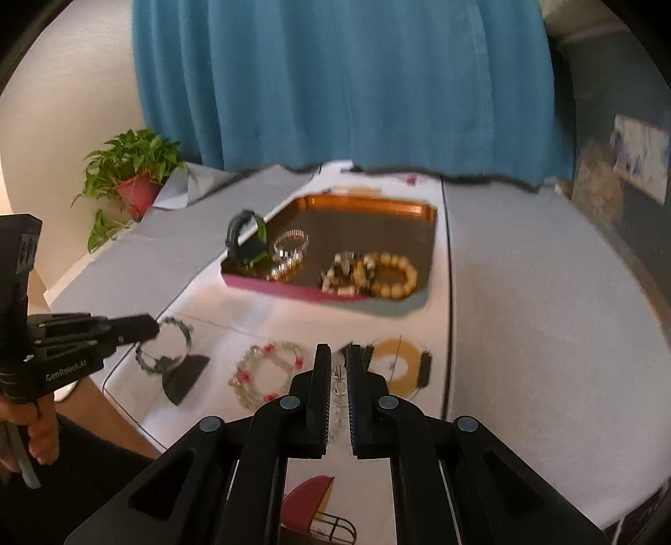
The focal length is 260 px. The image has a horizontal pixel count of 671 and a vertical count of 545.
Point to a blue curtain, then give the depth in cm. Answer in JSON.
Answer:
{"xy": [336, 84], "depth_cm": 50.0}

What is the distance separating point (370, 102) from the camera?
1.500 ft

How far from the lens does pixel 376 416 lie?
2.91 inches

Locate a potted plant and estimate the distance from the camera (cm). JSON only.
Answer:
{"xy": [134, 185], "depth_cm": 54.4}

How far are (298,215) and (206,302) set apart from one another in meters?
0.234

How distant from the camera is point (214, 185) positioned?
0.661 m

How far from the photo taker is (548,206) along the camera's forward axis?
399 mm

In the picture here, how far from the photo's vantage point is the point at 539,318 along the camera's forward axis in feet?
0.647

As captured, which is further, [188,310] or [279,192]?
[279,192]

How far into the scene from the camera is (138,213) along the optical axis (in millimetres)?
611

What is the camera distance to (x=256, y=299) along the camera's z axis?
0.271 metres

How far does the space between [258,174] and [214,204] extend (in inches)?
8.23

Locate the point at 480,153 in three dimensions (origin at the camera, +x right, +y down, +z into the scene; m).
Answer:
(0.302, -0.274, 0.429)

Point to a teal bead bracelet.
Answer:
(166,344)

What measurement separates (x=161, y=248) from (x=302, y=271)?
0.336m

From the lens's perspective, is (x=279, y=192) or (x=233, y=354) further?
(x=279, y=192)

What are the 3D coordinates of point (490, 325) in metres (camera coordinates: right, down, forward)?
(0.141, 0.038, 0.205)

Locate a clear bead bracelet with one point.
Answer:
(338, 377)

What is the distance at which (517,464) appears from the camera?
0.042 metres

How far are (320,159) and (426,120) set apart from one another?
1.003 ft

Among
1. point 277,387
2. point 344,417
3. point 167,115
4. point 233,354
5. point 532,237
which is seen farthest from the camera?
point 167,115
